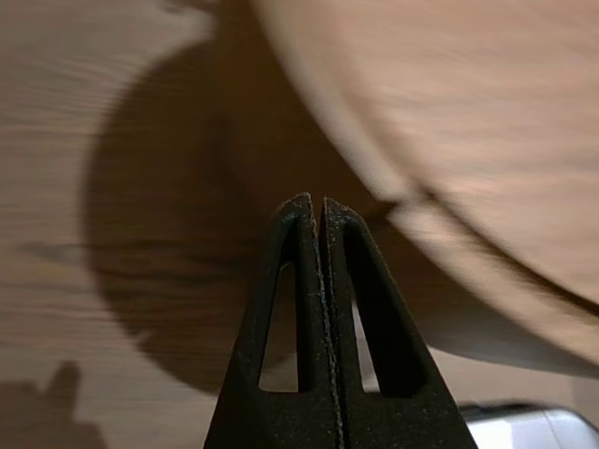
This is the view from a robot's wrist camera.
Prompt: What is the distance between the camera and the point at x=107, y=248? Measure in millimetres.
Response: about 742 millimetres

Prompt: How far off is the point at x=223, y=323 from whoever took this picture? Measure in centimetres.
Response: about 75.9 centimetres

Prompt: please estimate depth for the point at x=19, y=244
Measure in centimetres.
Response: about 71.2 centimetres

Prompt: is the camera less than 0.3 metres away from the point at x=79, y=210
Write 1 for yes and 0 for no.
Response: 0

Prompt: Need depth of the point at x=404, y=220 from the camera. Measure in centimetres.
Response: about 19.9 centimetres

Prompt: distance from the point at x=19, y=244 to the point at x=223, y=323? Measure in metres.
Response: about 0.275 metres

